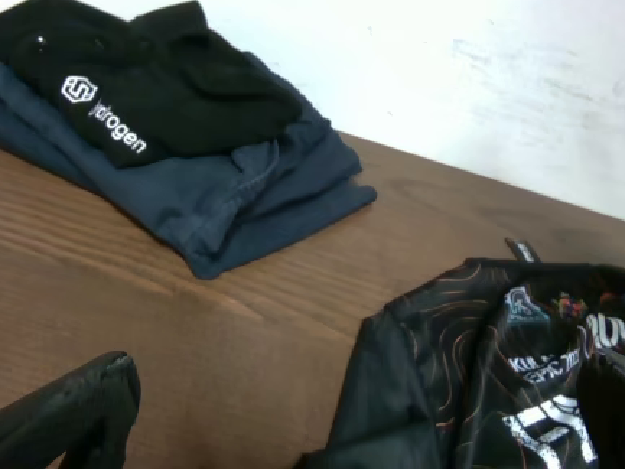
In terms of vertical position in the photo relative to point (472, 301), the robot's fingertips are further down.
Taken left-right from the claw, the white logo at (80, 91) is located 21 centimetres left.
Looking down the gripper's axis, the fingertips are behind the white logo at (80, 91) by 27 centimetres.
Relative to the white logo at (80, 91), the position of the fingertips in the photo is lower.
